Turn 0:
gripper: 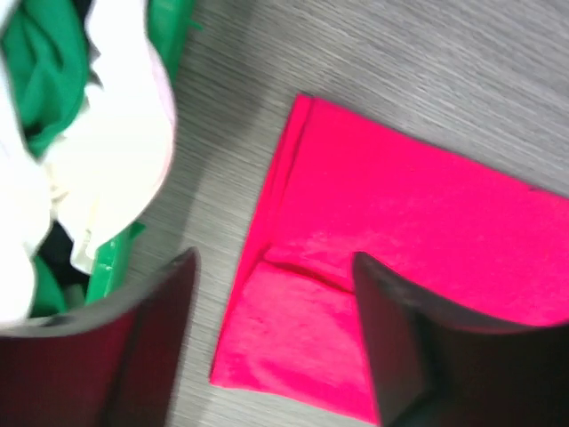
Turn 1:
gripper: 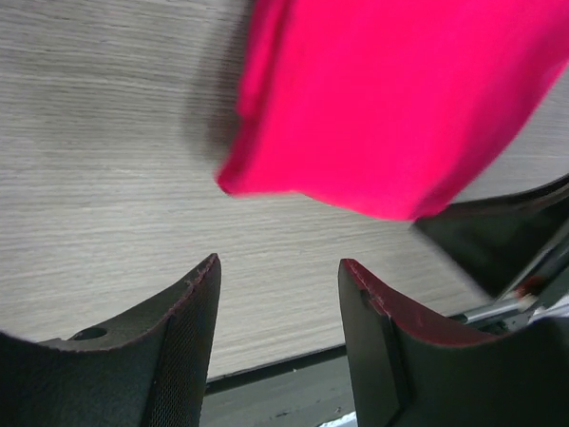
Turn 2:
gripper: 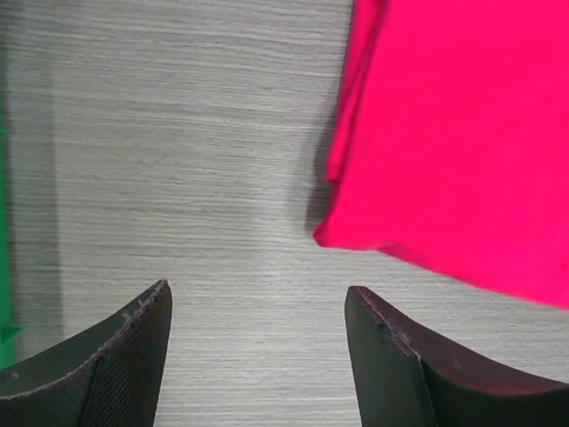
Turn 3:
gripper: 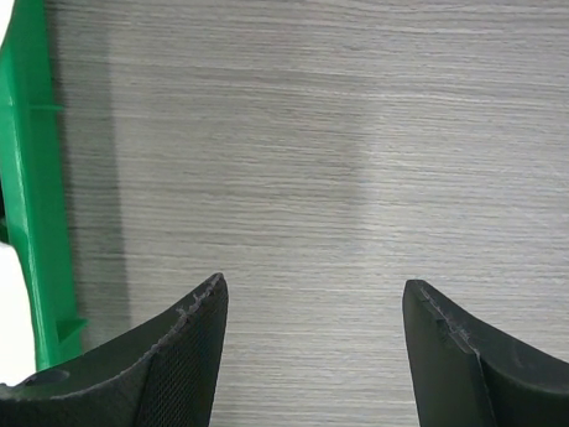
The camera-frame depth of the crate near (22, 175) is 229 mm.
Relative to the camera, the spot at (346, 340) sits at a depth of 303 mm.
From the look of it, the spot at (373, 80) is 274 mm from the camera.
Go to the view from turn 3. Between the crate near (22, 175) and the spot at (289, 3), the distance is 161 mm.
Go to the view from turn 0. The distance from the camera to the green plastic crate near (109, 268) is 177 mm.
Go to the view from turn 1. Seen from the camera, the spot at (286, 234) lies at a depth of 263 mm.
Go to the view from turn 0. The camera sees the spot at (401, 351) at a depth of 95 mm.
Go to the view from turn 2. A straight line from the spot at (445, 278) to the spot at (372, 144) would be 123 mm long.
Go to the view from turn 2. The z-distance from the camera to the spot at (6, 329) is 275 mm.
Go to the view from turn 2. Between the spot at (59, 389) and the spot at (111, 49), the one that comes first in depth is the spot at (59, 389).
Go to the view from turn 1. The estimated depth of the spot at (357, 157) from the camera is 228 mm.
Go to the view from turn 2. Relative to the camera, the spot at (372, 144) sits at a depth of 290 mm.
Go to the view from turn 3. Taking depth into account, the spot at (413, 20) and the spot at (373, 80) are 40 mm apart.
